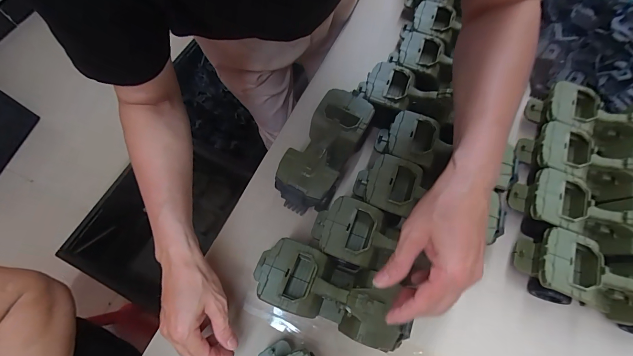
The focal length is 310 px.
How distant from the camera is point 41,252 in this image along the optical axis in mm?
1204

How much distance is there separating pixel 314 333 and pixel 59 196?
1.393 metres

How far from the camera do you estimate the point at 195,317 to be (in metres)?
0.325

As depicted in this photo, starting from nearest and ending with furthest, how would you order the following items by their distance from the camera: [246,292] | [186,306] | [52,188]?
[186,306] → [246,292] → [52,188]

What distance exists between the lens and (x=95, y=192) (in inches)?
55.03

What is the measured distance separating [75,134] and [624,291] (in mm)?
1787

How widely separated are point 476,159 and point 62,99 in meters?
1.716

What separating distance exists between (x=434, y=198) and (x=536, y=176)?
27.1cm

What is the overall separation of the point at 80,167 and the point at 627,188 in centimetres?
174.2

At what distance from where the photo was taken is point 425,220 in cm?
25.4

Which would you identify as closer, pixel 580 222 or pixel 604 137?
pixel 580 222

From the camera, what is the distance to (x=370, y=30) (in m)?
0.647

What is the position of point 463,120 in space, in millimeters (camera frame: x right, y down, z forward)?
(135, -53, 289)

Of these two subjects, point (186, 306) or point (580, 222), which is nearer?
point (186, 306)

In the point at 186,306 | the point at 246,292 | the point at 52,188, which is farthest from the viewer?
the point at 52,188

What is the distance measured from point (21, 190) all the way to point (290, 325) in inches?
54.14

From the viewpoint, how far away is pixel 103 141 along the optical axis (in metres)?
1.459

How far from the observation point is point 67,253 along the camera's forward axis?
2.674 feet

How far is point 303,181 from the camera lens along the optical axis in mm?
422

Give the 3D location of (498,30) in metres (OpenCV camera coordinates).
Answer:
(0.172, -0.139, 0.297)

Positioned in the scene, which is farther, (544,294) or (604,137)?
(604,137)

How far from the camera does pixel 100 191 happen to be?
1417mm

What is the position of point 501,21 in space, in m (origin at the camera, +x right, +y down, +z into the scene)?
(0.176, -0.149, 0.299)
